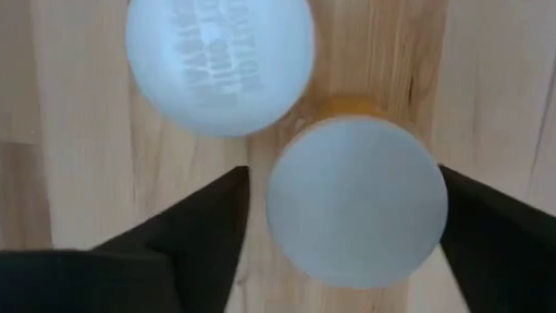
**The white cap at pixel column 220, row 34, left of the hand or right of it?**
Left

